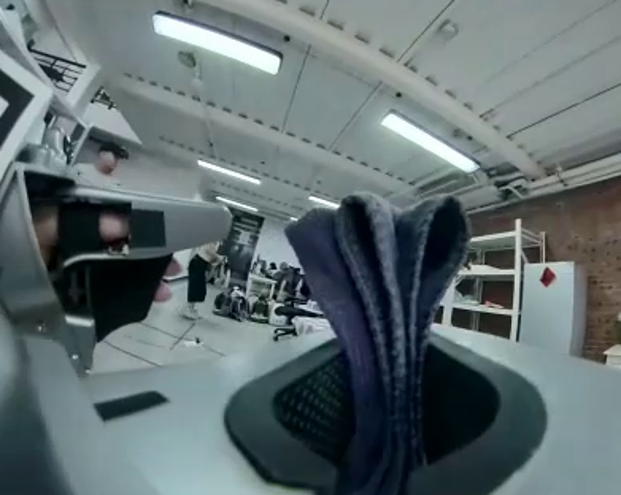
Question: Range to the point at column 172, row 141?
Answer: 4.823 metres.

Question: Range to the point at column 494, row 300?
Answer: 2.657 metres.

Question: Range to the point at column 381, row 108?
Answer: 2.194 metres.

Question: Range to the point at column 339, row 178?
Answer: 4.336 metres.

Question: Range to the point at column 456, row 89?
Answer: 1.557 metres.

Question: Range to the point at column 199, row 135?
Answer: 4.184 metres.

